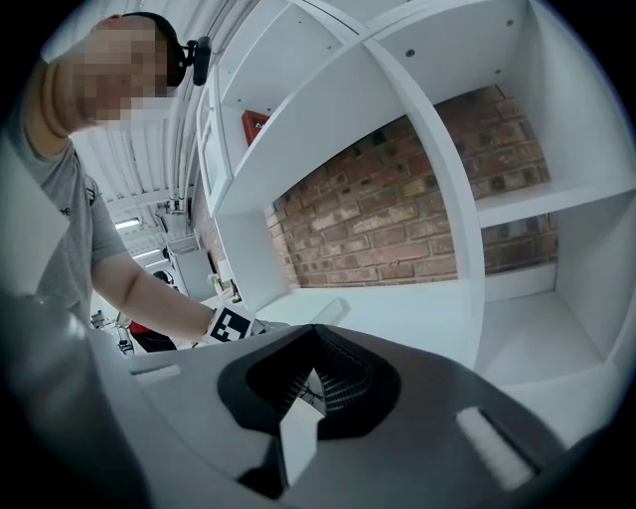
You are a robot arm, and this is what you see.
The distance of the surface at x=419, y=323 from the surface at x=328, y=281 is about four hundred twelve millimetres.
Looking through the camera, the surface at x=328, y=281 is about six hundred sixty-eight millimetres away.
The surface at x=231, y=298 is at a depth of one thousand three hundred ninety millimetres.
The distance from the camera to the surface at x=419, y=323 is three hundred eighteen millimetres.
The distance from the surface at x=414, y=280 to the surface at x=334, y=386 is four hundred fifty-six millimetres.
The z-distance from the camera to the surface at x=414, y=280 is four hundred twenty-six millimetres.
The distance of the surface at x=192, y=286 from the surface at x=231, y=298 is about one thousand one hundred fifty millimetres.
